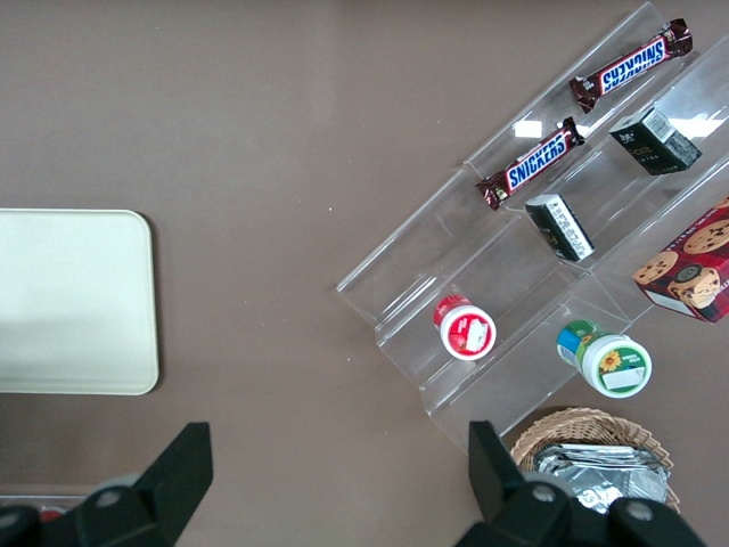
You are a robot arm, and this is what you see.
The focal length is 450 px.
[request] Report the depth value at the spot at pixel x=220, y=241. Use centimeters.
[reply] ~60.8 centimeters
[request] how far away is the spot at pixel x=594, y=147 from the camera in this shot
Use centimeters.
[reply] ~56.0 centimeters
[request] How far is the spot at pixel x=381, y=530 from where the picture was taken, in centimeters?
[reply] ~66.7 centimeters
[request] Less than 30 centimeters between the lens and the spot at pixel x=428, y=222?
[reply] No
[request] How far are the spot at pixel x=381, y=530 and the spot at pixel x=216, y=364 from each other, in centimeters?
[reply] ~34.2 centimeters
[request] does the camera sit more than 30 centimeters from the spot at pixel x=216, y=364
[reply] Yes
